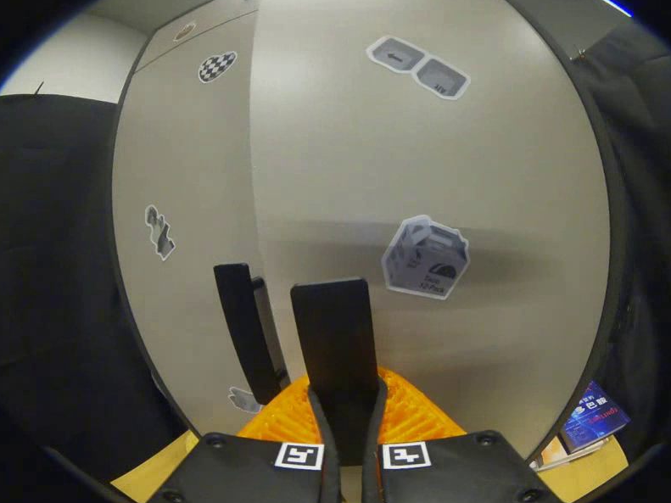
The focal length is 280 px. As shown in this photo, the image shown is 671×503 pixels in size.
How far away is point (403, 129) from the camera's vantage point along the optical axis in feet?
0.53

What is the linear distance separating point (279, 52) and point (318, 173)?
0.444ft

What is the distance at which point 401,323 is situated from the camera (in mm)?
163

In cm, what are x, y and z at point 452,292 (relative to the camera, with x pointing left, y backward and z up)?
(-7.4, -16.0, -2.9)

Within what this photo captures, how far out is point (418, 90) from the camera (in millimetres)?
156

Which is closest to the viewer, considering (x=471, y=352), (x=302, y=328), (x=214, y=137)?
(x=302, y=328)

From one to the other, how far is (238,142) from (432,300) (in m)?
0.20

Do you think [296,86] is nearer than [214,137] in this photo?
Yes

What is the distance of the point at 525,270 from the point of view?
0.494ft

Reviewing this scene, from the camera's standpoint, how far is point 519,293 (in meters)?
0.15

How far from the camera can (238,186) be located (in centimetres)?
20.9

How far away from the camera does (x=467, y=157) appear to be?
0.15m

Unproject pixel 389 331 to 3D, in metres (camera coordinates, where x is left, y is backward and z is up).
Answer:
(-0.034, -0.163, -0.057)

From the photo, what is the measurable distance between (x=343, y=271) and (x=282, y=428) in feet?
0.36

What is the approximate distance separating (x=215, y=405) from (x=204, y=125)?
35.4 centimetres

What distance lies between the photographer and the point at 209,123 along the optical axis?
0.686 ft

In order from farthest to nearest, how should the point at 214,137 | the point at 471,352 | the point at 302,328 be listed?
the point at 214,137 → the point at 471,352 → the point at 302,328

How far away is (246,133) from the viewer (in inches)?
7.91

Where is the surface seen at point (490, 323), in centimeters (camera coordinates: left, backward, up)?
(-10.3, -15.5, -5.5)

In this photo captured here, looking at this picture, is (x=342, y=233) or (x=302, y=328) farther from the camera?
(x=342, y=233)

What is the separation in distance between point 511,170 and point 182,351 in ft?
1.22

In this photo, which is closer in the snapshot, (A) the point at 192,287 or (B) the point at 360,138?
(B) the point at 360,138

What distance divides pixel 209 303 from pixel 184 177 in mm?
137
